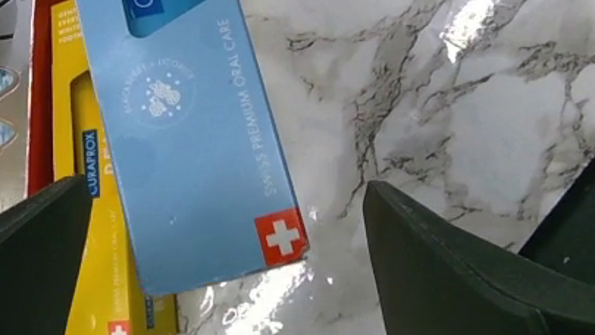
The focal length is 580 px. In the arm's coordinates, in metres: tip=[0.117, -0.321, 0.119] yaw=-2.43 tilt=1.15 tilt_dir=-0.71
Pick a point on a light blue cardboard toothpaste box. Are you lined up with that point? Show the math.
Light blue cardboard toothpaste box: at (209, 202)
Spot straight below the gripper: (220, 197)
Gap right in the image ≈ 0.009 m
Gap up in the image ≈ -0.004 m
Image right, in the arm's axes = (cos(yaw), sin(yaw)) = (cos(-2.43), sin(-2.43)) = (-0.757, -0.653)
Image up, in the arm's axes = (-sin(yaw), cos(yaw)) = (0.653, -0.757)
Move = gap right * image right + gap up * image up = 0.009 * (-0.757, -0.653) + (-0.004) * (0.653, -0.757) = (-0.009, -0.003) m
New position = tip + move = (0.117, -0.321) + (-0.009, -0.003) = (0.108, -0.324) m
Length of the move = sqrt((-0.009)^2 + (-0.003)^2) = 0.009 m
Lined up (within 0.02 m)? 0.009 < 0.02, so yes
